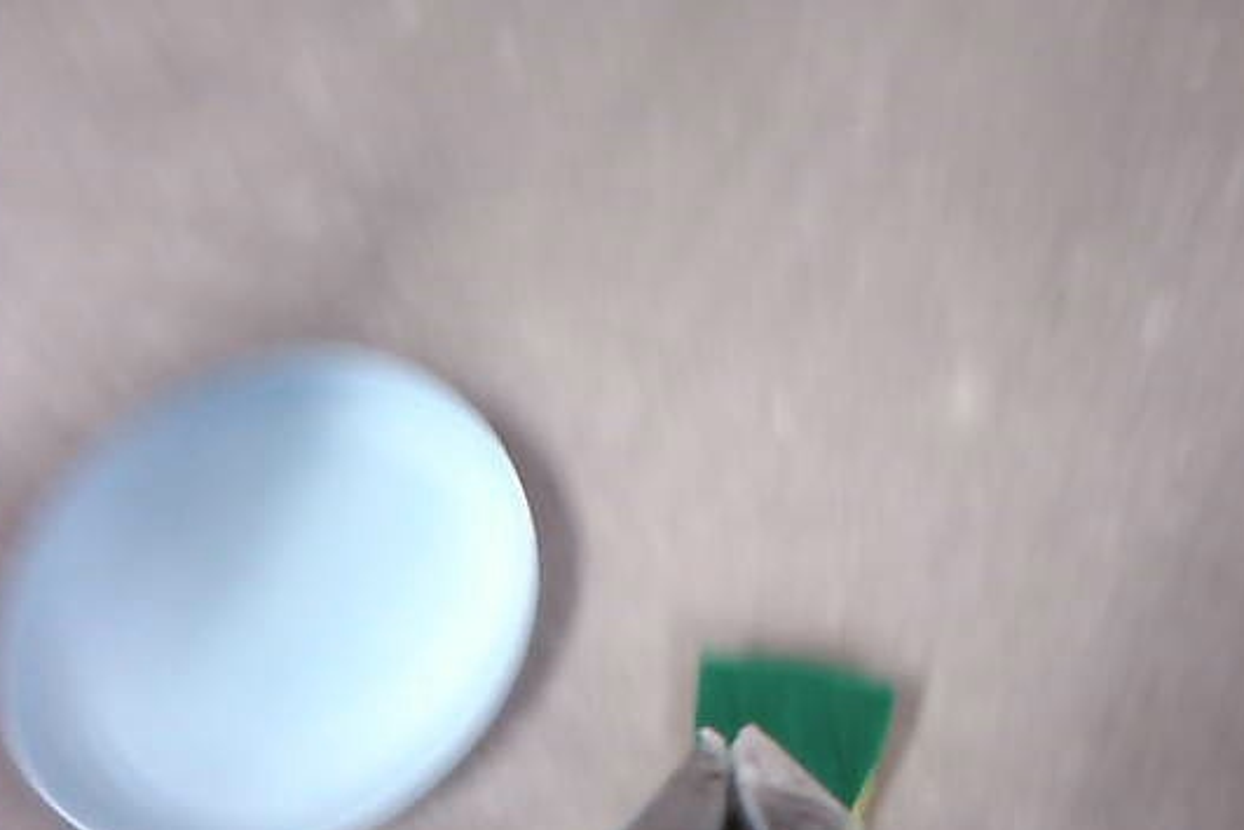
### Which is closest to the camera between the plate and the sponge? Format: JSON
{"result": "sponge"}

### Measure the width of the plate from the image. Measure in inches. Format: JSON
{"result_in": 7.9}

